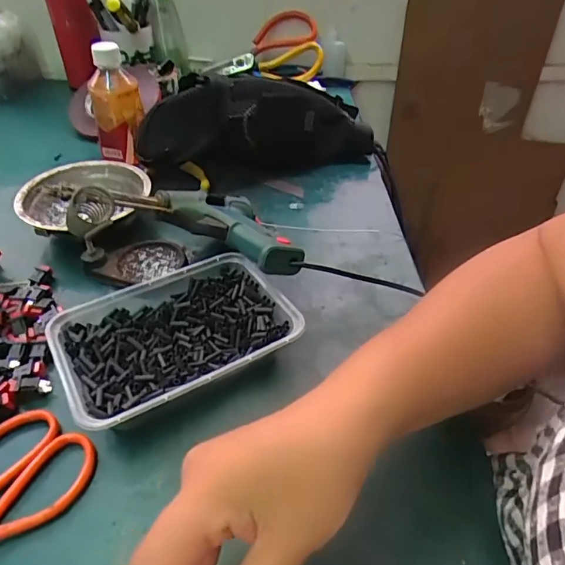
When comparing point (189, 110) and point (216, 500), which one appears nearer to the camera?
point (216, 500)

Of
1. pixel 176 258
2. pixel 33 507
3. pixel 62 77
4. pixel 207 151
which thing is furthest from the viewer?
pixel 62 77

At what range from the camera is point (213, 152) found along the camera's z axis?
1.721ft

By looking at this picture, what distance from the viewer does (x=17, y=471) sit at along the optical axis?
0.953ft

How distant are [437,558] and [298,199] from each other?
0.366 meters

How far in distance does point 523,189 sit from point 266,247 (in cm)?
66.1

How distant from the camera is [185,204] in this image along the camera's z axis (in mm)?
422

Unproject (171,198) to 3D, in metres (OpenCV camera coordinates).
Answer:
(-0.101, -0.076, 0.421)

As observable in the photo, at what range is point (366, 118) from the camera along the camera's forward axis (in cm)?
79.2

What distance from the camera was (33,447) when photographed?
1.001 feet

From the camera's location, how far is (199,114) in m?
0.491

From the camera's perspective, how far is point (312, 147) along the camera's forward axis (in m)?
0.559

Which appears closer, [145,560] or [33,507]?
[145,560]

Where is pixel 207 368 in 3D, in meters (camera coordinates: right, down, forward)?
(-0.054, 0.062, 0.333)

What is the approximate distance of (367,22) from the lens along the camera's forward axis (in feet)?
2.232

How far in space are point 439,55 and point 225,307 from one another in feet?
1.783

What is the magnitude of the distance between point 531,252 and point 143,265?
0.322m

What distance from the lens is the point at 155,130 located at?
48.7 centimetres

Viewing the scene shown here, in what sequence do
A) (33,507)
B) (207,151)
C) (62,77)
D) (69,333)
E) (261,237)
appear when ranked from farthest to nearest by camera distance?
(62,77) > (207,151) > (261,237) > (69,333) > (33,507)

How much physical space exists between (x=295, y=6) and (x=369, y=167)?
0.327 m

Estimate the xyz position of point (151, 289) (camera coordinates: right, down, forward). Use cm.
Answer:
(-10.5, 0.5, 37.5)

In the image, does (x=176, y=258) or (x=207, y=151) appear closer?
(x=176, y=258)

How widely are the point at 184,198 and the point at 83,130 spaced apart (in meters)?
0.294
